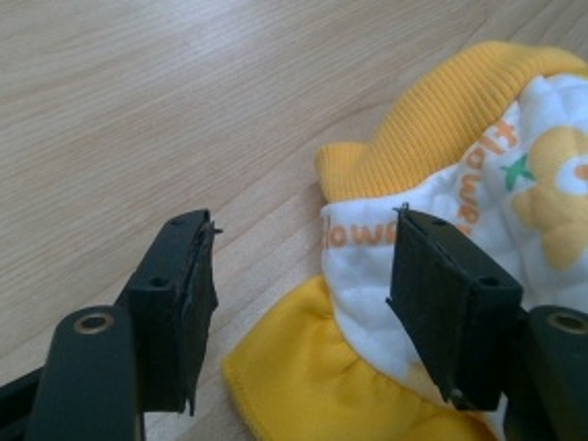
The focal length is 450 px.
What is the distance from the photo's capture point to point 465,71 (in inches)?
4.71

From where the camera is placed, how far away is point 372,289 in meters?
0.116

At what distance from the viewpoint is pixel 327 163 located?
0.442ft

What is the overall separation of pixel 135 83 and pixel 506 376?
0.155 m

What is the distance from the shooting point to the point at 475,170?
0.113m

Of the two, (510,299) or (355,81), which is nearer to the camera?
(510,299)

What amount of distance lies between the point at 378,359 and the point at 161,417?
5.8 cm

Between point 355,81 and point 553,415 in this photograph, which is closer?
point 553,415

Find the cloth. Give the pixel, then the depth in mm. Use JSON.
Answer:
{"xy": [582, 198], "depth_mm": 92}

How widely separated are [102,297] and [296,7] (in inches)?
5.83

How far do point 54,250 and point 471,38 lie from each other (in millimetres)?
184

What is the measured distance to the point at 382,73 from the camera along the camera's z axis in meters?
0.182

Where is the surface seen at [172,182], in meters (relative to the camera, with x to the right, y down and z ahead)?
(-0.041, -0.013, 0.148)

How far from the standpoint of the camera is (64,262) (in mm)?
131

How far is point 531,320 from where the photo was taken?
0.066 m

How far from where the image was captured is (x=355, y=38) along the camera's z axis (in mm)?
191

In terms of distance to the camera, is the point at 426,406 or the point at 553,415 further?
the point at 426,406

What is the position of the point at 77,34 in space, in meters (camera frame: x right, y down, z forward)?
(-0.090, -0.078, 0.179)
